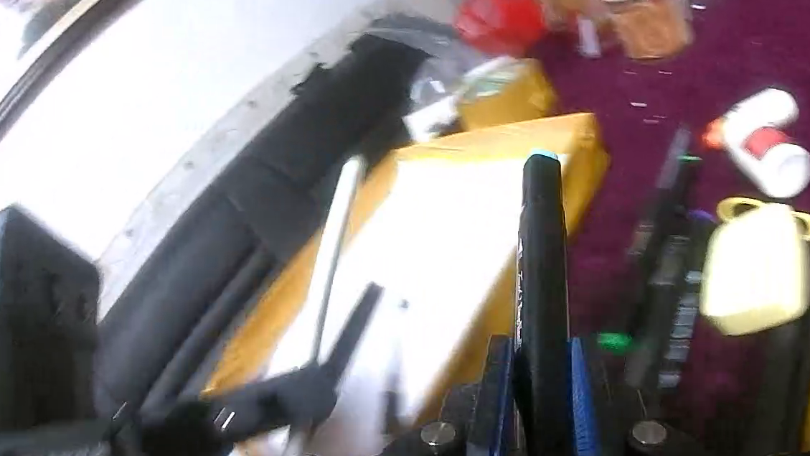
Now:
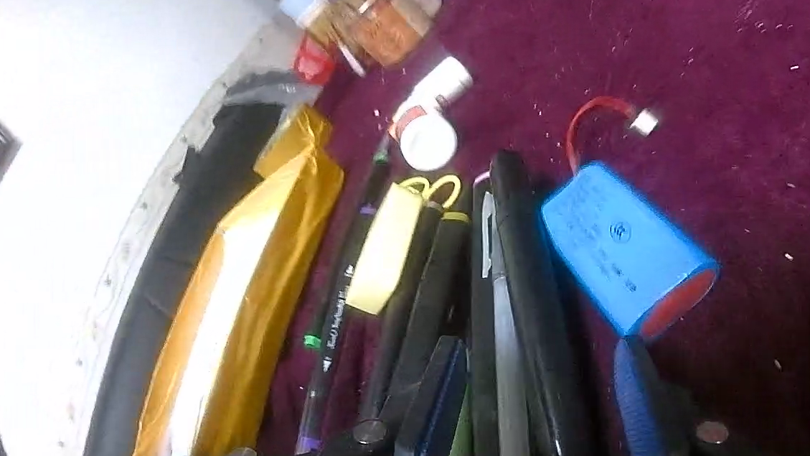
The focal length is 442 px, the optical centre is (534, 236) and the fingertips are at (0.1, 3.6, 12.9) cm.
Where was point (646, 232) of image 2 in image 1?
out of view
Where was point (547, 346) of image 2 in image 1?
out of view
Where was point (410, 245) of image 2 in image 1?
[803, 273]
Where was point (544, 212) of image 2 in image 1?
out of view
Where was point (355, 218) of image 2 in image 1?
[665, 214]
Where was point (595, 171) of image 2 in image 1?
out of view
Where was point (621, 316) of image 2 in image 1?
out of view
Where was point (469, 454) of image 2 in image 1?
out of view
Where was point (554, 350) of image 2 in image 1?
out of view
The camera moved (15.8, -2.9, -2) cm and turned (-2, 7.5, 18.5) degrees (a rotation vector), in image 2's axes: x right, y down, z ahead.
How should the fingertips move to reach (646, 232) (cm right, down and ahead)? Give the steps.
In image 1: out of view, so can't triangulate
Estimated depth ≈ 13.6 cm
Right of the camera = (x - centre x) * depth / focal length = (646 - 534) * 13.6 / 442 = 3.4 cm
Down from the camera = (y - centre y) * depth / focal length = (232 - 236) * 13.6 / 442 = -0.1 cm
From the fingertips = (right, down, depth) - fingertips = (3.4, -0.1, 13.6) - (0.1, 3.6, 12.9) = (3.3, -3.7, 0.7) cm
Would closing now pinch that exact spot? no
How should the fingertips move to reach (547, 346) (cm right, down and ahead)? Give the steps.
In image 1: out of view, so can't triangulate
Estimated depth ≈ 13.4 cm
Right of the camera = (x - centre x) * depth / focal length = (547 - 534) * 13.4 / 442 = 0.4 cm
Down from the camera = (y - centre y) * depth / focal length = (346 - 236) * 13.4 / 442 = 3.3 cm
From the fingertips = (right, down, depth) - fingertips = (0.4, 3.3, 13.4) - (0.1, 3.6, 12.9) = (0.3, -0.3, 0.5) cm
Would closing now pinch that exact spot? maybe
